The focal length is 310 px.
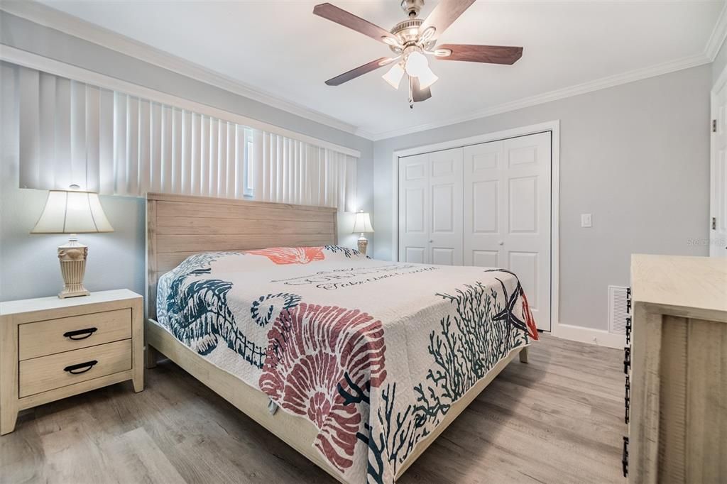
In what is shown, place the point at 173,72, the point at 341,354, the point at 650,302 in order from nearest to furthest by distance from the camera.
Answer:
the point at 650,302 < the point at 341,354 < the point at 173,72

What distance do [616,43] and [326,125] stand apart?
8.87 feet

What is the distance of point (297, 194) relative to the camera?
3.39m

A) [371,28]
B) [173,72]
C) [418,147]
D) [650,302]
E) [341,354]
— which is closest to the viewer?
[650,302]

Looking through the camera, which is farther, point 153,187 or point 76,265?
point 153,187

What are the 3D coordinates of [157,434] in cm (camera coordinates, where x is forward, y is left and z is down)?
(150, 99, 93)

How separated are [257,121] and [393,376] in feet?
9.12

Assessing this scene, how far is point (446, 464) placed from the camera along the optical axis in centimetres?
133

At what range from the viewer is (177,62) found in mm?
2438

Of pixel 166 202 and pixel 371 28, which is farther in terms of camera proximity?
pixel 166 202

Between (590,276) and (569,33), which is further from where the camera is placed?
(590,276)

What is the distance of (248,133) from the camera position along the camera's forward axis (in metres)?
2.99

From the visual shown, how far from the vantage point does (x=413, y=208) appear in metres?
4.03

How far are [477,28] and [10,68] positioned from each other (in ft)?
9.32

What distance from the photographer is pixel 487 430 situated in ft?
5.11

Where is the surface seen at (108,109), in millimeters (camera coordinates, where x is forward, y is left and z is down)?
(2162, 1781, -924)

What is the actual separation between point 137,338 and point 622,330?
3.74 meters

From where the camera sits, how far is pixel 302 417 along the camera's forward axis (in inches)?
44.7

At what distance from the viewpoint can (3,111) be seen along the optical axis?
1.79m

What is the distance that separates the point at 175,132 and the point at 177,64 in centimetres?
52

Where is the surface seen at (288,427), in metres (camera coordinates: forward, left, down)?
(1.20, 0.29, 0.72)

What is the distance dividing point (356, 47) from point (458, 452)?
256cm

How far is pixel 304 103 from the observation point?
3266 mm
